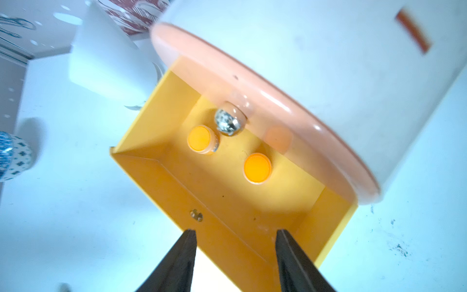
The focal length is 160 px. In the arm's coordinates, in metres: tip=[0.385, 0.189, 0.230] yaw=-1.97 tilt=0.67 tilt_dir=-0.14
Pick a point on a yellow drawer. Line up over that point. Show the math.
Yellow drawer: pixel (227, 202)
Where the gripper would land: (254, 204)
Gap right in the picture ≈ -0.036 m
Gap up in the picture ≈ 0.001 m
Picture right, in the arm's axes = (cos(yaw), sin(yaw)) = (cos(-1.97), sin(-1.97)) = (-0.389, -0.921)
Picture up, in the arm's axes = (-sin(yaw), cos(yaw)) = (0.921, -0.389)
Move = gap right · picture right + gap up · picture up = -0.036 · (-0.389, -0.921) + 0.001 · (0.921, -0.389) = (0.015, 0.033) m
Goal = tip + move = (0.385, 0.189) + (0.015, 0.033) = (0.400, 0.222) m
Distance to move = √(0.015² + 0.033²) = 0.036 m
Lined up already (within 0.02 m)? 0.036 ≥ 0.02, so no
